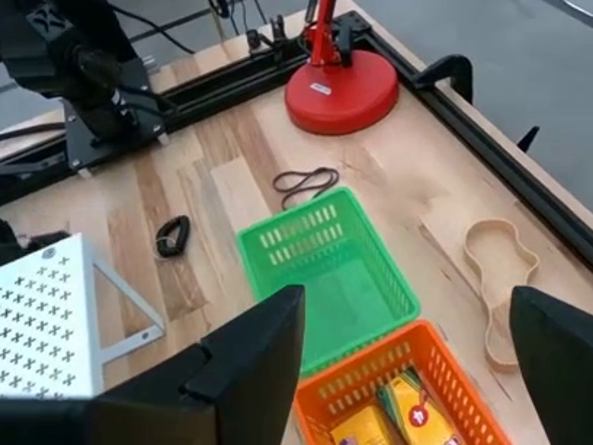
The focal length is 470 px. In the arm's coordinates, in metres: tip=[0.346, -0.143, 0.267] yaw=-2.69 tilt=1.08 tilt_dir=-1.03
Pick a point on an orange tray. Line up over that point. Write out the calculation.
Orange tray: at (332, 394)
Where the gripper would land: below the image
Offset right in the image ~ -0.073 m
Offset up in the image ~ 0.076 m
Image right, in the arm's axes = (cos(yaw), sin(yaw)) = (cos(-2.69), sin(-2.69)) = (-0.900, -0.436)
Image up, in the arm's axes = (-sin(yaw), cos(yaw)) = (0.436, -0.900)
Move = offset right * image right + offset up * image up = -0.073 * (-0.900, -0.436) + 0.076 * (0.436, -0.900) = (0.099, -0.037) m
Target = tip + move = (0.346, -0.143) + (0.099, -0.037) = (0.445, -0.180) m
Length of the move = sqrt(0.099**2 + (-0.037)**2) = 0.106 m
Lined up already (within 0.02 m)? 0.106 >= 0.02, so no
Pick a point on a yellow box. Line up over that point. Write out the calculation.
Yellow box: at (358, 437)
Where the gripper would land: below the image
Offset right in the image ~ -0.056 m
Offset up in the image ~ 0.048 m
Image right, in the arm's axes = (cos(yaw), sin(yaw)) = (cos(-2.69), sin(-2.69)) = (-0.900, -0.436)
Image up, in the arm's axes = (-sin(yaw), cos(yaw)) = (0.436, -0.900)
Move = offset right * image right + offset up * image up = -0.056 * (-0.900, -0.436) + 0.048 * (0.436, -0.900) = (0.071, -0.019) m
Target = tip + move = (0.346, -0.143) + (0.071, -0.019) = (0.417, -0.162) m
Length of the move = sqrt(0.071**2 + (-0.019)**2) = 0.073 m
Lined up already (within 0.02 m)? 0.073 >= 0.02, so no
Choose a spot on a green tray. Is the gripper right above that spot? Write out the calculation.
Green tray: at (316, 249)
Where the gripper would land: below the image
Offset right in the image ~ -0.101 m
Offset up in the image ~ 0.229 m
Image right, in the arm's axes = (cos(yaw), sin(yaw)) = (cos(-2.69), sin(-2.69)) = (-0.900, -0.436)
Image up, in the arm's axes = (-sin(yaw), cos(yaw)) = (0.436, -0.900)
Move = offset right * image right + offset up * image up = -0.101 * (-0.900, -0.436) + 0.229 * (0.436, -0.900) = (0.191, -0.162) m
Target = tip + move = (0.346, -0.143) + (0.191, -0.162) = (0.537, -0.305) m
Length of the move = sqrt(0.191**2 + (-0.162)**2) = 0.250 m
Lined up (within 0.02 m)? 0.250 >= 0.02, so no
